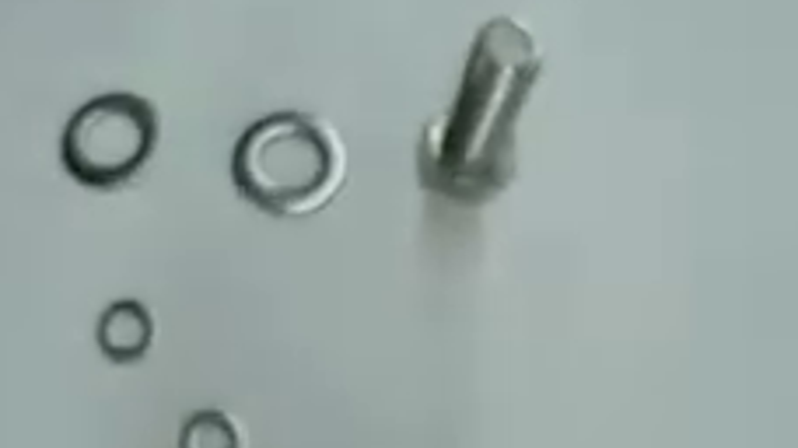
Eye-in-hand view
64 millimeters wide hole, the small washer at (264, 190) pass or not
Yep
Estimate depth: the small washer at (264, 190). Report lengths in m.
0.229 meters
